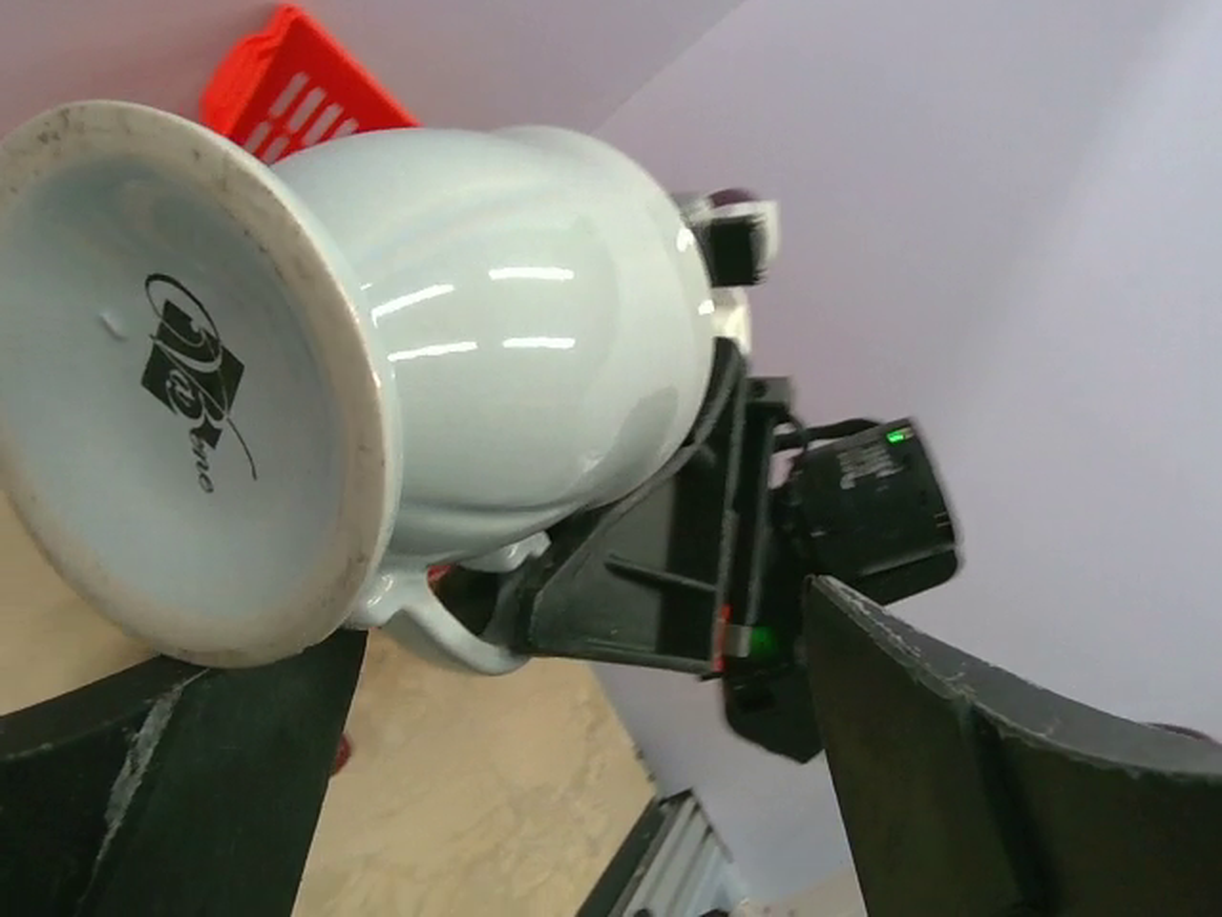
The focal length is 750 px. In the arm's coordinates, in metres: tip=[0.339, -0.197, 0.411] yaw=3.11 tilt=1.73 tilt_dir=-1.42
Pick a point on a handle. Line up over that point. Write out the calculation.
Handle: pixel (405, 606)
Going straight down, the gripper lands at: (553, 605)
Offset right in the picture ≈ -0.032 m
Offset up in the picture ≈ -0.025 m
Picture right, in the arm's axes = (cos(yaw), sin(yaw)) = (cos(3.11), sin(3.11)) = (-1.000, 0.032)
Picture up, in the arm's axes = (-sin(yaw), cos(yaw)) = (-0.032, -1.000)
Move = offset right · picture right + offset up · picture up = -0.032 · (-1.000, 0.032) + (-0.025) · (-0.032, -1.000) = (0.033, 0.024) m
Target = tip + move = (0.339, -0.197) + (0.033, 0.024) = (0.372, -0.173) m
Distance to move = √(0.033² + 0.024²) = 0.041 m
Lined up before the move (within 0.02 m)? 0.041 ≥ 0.02, so no
